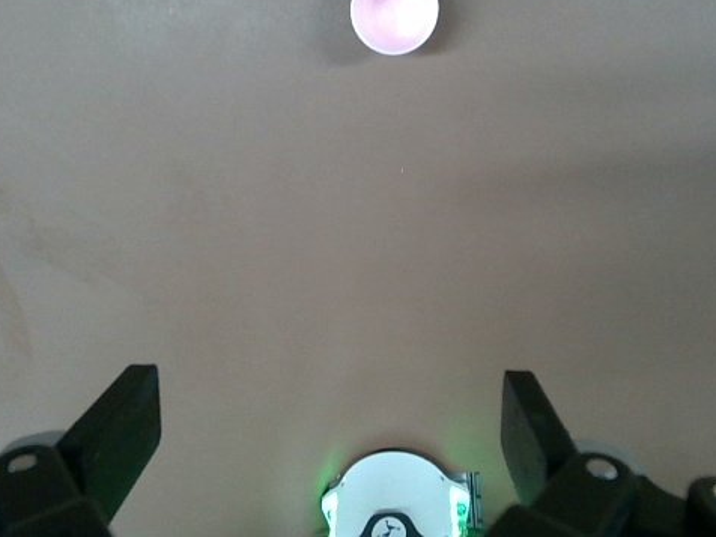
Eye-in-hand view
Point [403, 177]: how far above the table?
Roughly 0mm.
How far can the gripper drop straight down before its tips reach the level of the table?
Roughly 475mm.
